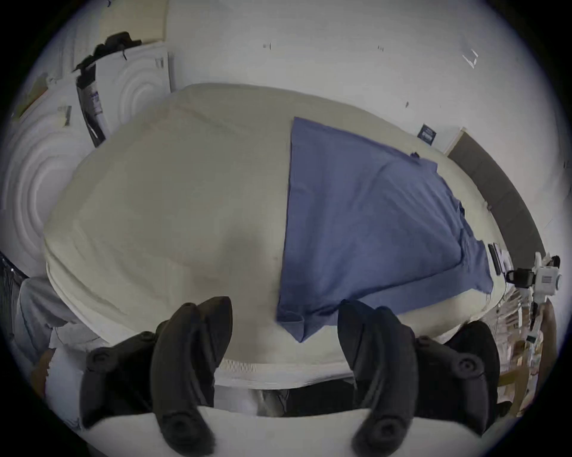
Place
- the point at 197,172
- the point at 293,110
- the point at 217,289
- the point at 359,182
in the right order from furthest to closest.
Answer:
the point at 293,110, the point at 359,182, the point at 197,172, the point at 217,289

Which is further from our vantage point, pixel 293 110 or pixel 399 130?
pixel 399 130

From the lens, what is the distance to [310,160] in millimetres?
328

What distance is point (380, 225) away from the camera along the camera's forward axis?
269 mm

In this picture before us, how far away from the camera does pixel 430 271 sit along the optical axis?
238 millimetres

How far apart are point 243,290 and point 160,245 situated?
133 millimetres

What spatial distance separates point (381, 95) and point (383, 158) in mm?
841

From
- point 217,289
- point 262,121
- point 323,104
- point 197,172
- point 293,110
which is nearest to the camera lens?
point 217,289

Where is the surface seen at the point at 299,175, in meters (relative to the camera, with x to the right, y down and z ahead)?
(0.024, -0.099, 0.297)

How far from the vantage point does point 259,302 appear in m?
0.181

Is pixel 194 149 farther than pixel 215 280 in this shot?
Yes

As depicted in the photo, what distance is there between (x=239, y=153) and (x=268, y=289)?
0.849 ft

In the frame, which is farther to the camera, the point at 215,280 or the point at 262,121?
the point at 262,121

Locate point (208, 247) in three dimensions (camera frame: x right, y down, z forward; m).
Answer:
(-0.101, 0.023, 0.203)

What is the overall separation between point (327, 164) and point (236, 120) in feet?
0.904

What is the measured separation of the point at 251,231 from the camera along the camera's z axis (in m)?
0.224

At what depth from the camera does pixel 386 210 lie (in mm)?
295

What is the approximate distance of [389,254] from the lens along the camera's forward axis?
242 millimetres

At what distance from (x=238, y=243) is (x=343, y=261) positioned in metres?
0.142

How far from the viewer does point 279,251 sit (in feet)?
0.711

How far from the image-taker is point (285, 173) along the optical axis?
0.969 feet

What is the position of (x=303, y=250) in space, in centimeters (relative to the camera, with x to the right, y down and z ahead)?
(2.3, 2.8, 22.0)

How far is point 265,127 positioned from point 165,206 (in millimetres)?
306
